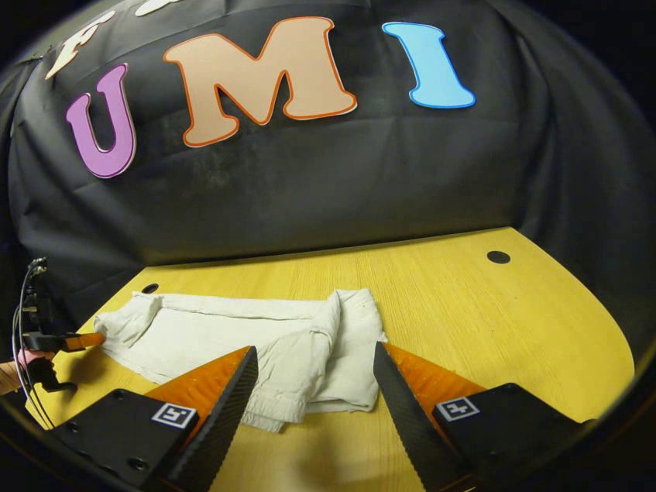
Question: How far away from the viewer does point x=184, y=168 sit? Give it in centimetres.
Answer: about 43.8 cm

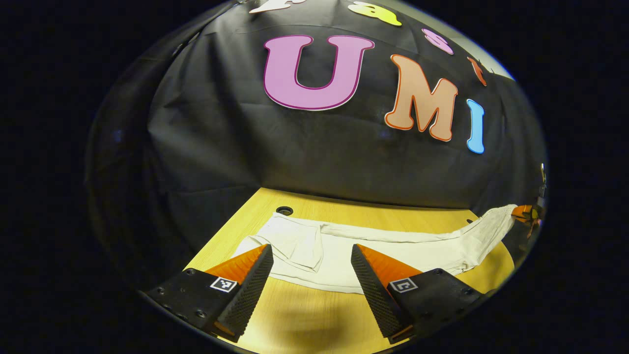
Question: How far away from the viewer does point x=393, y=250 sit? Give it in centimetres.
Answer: about 32.9 cm

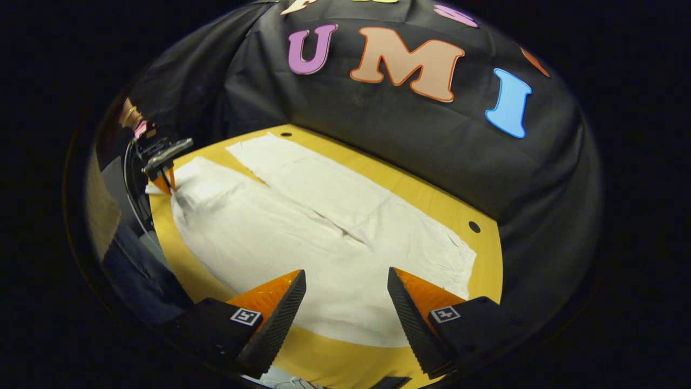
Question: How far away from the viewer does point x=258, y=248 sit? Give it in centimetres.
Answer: about 27.3 cm

